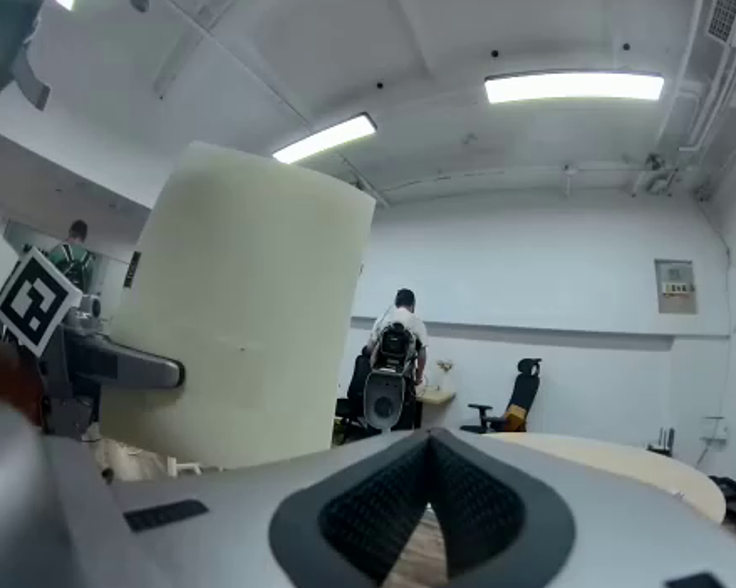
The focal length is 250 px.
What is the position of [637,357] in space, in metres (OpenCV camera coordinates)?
(2.370, 0.572, 1.421)

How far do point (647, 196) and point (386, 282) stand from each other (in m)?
3.142

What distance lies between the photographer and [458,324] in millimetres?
2461

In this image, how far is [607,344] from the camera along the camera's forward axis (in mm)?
1621

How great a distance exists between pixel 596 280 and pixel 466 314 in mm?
1323

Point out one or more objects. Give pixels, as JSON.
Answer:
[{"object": "slab", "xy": [232, 312]}]

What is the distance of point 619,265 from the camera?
1626 mm

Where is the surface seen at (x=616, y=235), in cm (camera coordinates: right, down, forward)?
(235.0, -61.6, 168.9)

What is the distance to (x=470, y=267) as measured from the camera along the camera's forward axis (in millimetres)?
2518

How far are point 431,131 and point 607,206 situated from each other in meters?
1.986

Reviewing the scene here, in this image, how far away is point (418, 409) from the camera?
2.280 meters

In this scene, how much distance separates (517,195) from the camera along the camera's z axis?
94.08 inches

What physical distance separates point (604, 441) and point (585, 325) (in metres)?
1.115

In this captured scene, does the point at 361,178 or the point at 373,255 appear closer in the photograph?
the point at 361,178

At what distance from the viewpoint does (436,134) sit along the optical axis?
2270mm

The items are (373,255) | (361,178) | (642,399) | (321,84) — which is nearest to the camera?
(642,399)

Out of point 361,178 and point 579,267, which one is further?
point 361,178

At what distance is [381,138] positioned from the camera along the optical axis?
2.514 metres
